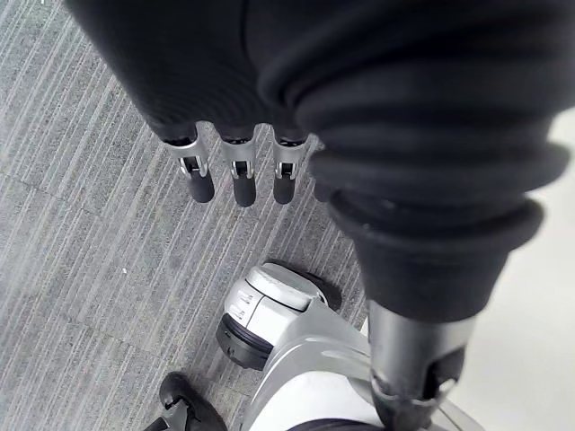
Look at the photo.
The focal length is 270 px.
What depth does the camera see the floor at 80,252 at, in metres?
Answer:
0.564 metres
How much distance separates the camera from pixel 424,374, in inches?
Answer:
3.0 inches
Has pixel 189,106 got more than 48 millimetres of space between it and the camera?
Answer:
yes
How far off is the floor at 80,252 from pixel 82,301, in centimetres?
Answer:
10.0 centimetres
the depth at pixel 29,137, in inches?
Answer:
21.9 inches
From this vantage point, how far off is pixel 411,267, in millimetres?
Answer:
62 millimetres
